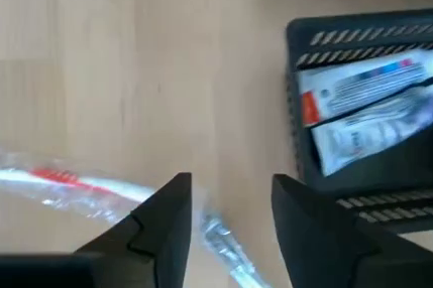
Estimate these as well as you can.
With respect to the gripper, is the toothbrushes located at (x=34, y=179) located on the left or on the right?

left

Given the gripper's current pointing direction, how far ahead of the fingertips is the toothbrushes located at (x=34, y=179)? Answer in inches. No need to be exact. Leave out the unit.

3

